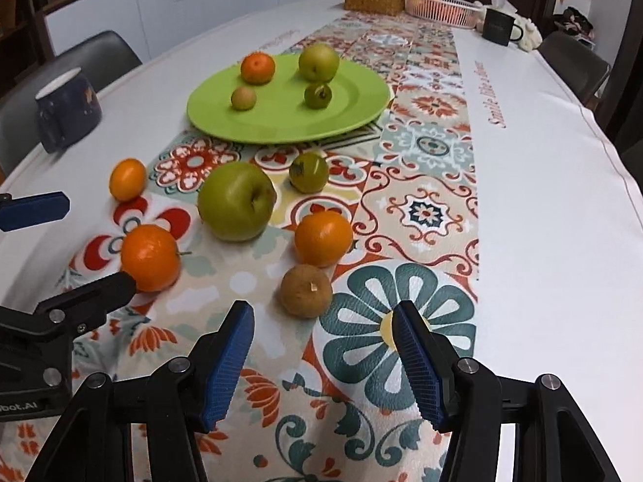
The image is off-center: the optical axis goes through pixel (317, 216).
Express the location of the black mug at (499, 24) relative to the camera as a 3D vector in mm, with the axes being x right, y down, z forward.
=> (476, -544, 577)
